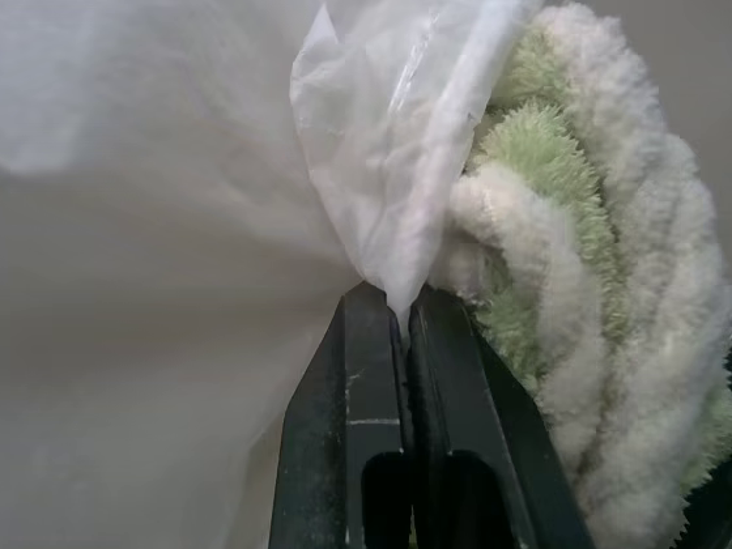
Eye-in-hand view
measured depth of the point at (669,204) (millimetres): 80
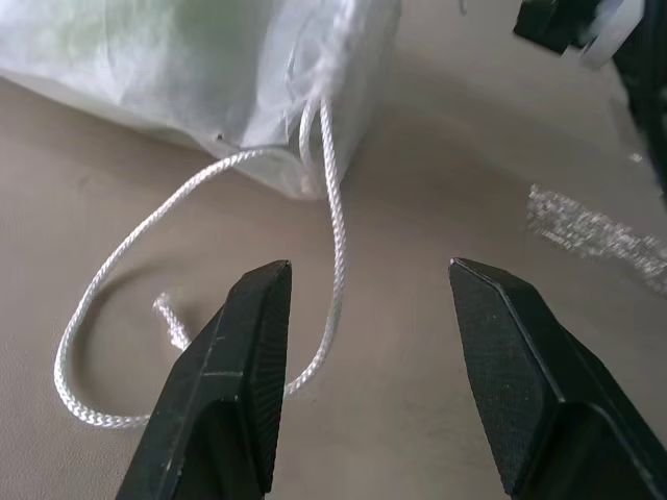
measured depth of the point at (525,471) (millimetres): 64
